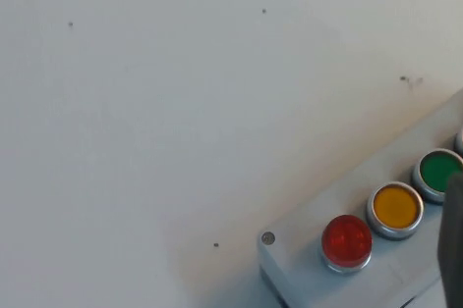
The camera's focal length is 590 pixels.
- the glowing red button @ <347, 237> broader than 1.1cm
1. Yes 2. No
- 1
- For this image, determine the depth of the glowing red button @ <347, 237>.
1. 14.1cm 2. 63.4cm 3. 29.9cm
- 3
